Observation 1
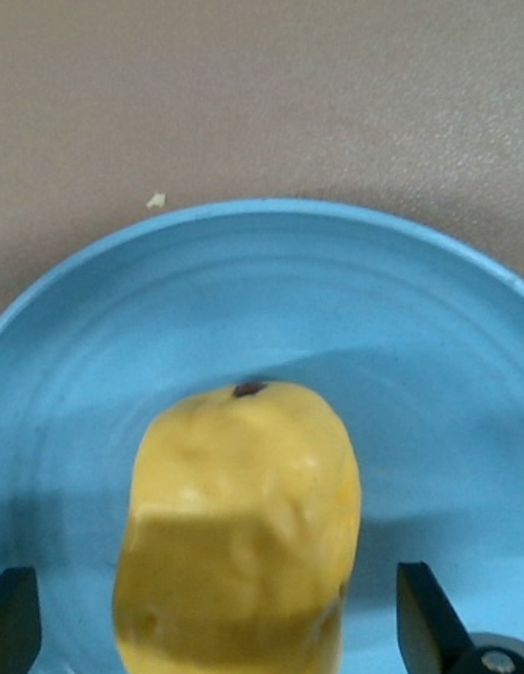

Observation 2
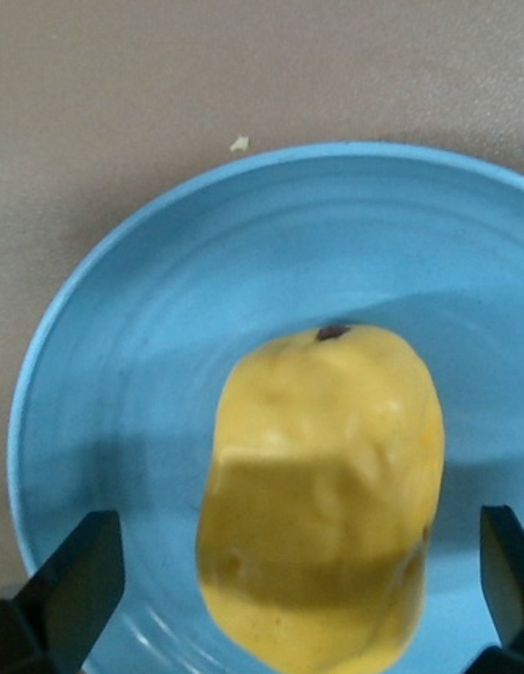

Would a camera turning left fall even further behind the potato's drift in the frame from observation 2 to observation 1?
no
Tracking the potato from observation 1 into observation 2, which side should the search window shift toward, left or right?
right
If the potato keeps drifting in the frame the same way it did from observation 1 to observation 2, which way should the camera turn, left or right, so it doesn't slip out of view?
right
